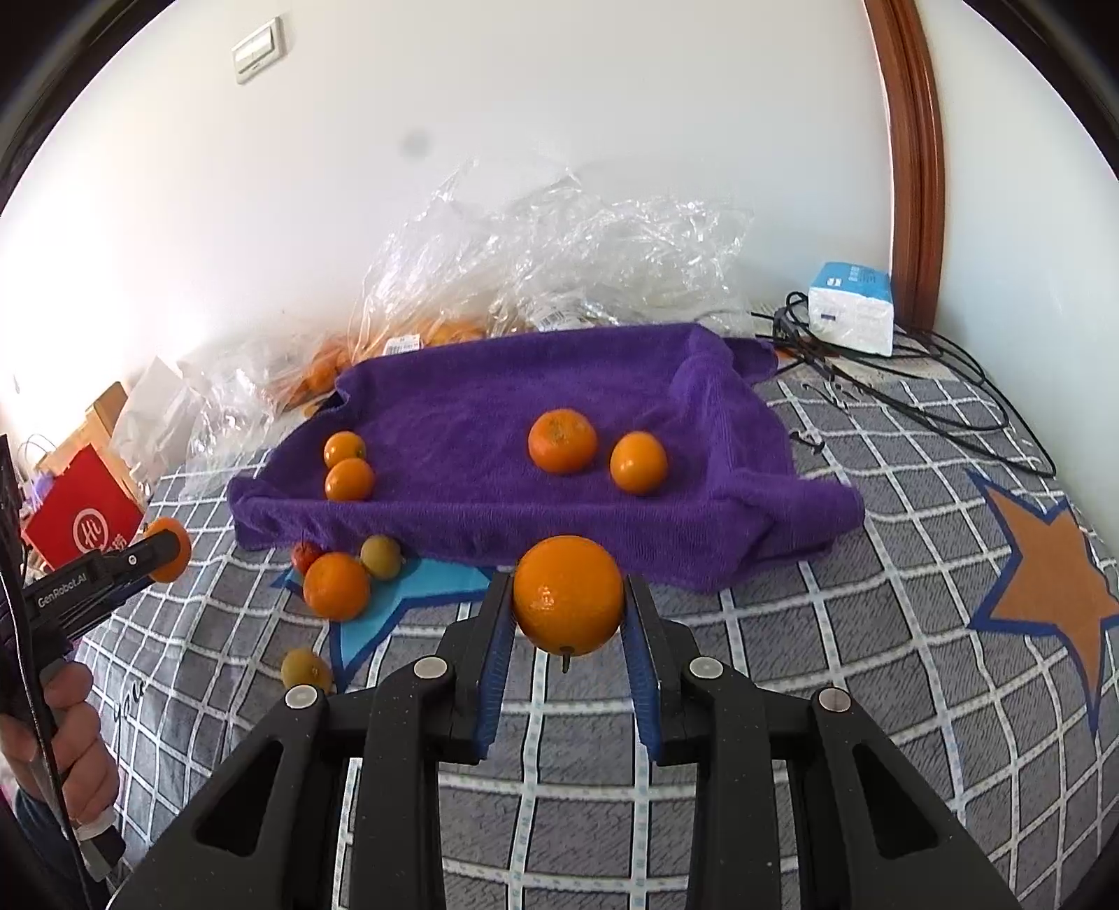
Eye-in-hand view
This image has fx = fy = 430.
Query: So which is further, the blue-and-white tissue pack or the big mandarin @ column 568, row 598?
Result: That's the blue-and-white tissue pack.
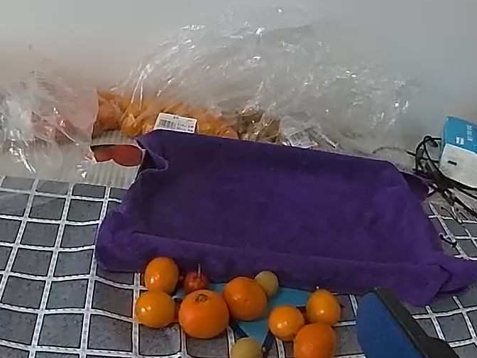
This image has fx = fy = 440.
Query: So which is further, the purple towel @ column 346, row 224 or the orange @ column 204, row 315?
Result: That's the purple towel.
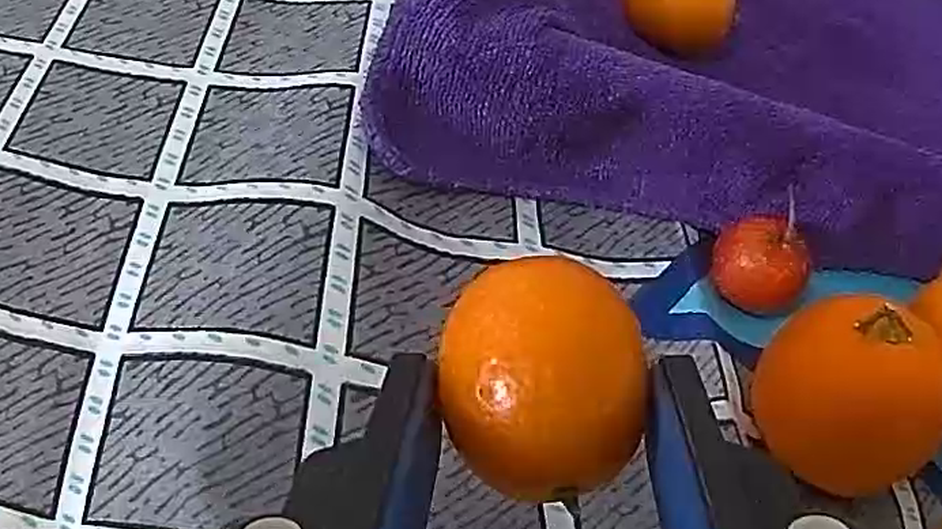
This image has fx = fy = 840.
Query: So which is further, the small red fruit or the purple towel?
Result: That's the purple towel.
